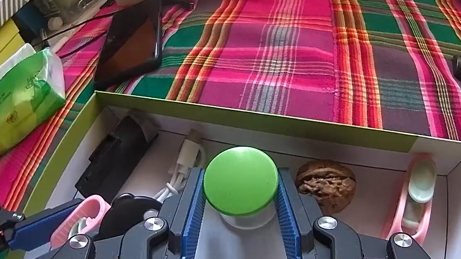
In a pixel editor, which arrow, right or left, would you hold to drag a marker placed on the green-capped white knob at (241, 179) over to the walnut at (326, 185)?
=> Right
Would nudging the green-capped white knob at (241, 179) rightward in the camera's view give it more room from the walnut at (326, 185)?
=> No
